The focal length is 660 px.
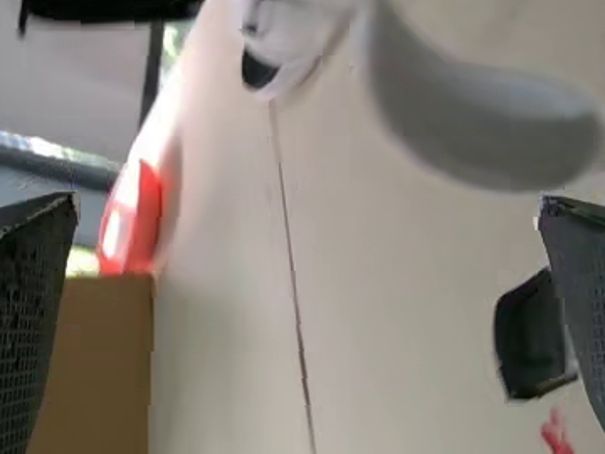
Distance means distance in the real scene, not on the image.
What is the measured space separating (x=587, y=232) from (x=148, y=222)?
0.54 metres

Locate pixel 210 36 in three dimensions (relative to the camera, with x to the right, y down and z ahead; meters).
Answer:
(-0.086, -0.179, 0.604)

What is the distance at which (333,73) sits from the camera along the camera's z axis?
0.35m

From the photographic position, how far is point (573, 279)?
97 mm

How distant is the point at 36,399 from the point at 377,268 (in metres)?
0.20

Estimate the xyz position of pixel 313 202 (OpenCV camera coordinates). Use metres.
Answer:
(0.005, -0.013, 0.334)

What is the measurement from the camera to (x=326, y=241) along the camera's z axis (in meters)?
0.31

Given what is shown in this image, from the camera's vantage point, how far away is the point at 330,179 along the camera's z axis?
0.32 meters

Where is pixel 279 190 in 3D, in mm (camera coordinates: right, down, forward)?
(-13, -21, 374)

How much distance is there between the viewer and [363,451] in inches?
10.02

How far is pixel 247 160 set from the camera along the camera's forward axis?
431 mm

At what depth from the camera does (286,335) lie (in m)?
0.33

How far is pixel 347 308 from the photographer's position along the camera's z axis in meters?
0.29

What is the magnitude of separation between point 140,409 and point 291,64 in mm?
283

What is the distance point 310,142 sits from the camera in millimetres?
354
